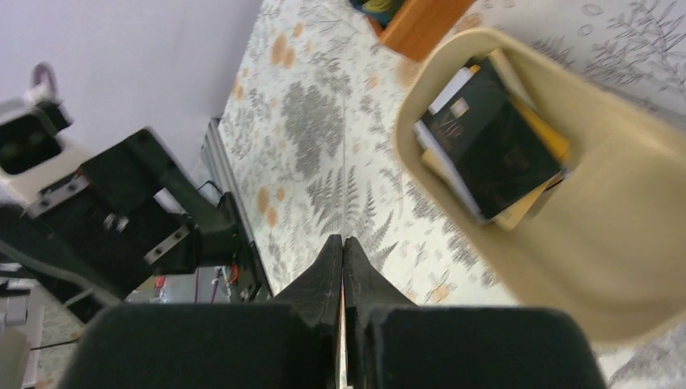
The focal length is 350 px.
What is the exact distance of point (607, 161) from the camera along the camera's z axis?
7.19 inches

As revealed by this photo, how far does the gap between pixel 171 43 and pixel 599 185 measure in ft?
2.114

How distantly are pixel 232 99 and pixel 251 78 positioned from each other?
0.268ft

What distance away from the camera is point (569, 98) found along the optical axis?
19.1cm

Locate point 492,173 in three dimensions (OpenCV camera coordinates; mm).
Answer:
(89, -16, 213)

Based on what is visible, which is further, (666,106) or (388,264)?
(388,264)

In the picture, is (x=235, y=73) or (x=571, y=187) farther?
(x=235, y=73)

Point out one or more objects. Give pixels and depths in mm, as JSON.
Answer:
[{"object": "dish", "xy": [615, 267], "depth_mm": 180}, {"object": "black card", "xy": [489, 142], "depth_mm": 216}]

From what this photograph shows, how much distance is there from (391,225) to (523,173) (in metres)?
0.134

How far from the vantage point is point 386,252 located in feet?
1.035

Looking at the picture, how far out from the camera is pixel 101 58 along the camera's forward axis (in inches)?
22.22

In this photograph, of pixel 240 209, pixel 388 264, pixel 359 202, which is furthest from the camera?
pixel 240 209

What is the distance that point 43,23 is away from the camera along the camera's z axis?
0.503 meters

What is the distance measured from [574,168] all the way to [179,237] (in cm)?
30.4

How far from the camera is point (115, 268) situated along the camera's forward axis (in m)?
0.269

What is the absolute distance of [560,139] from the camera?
18.6 centimetres

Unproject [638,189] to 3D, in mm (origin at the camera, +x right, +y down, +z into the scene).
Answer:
(146, -5, 173)

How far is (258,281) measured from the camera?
19.72 inches
